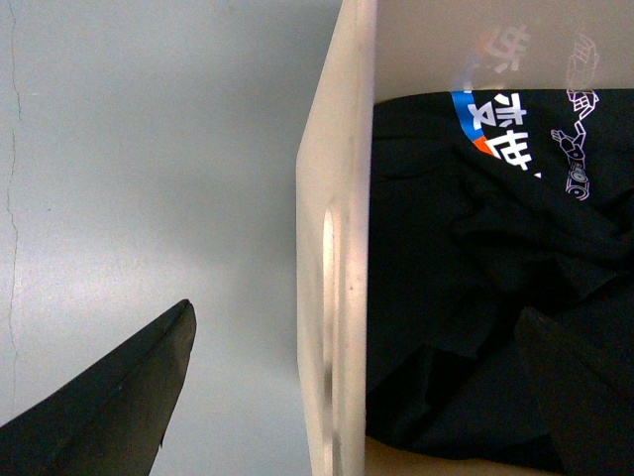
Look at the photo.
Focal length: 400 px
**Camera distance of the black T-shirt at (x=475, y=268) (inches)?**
Around 11.3 inches.

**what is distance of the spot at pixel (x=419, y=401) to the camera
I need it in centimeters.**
The depth is 26.1 centimeters.

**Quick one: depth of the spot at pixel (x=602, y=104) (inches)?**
Its depth is about 11.2 inches.

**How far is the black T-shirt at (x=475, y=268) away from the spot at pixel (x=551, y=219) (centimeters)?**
Roughly 6.5 centimeters in a straight line.

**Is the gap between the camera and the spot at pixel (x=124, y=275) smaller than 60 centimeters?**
yes

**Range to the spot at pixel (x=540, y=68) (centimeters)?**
It's about 25.7 centimeters away.

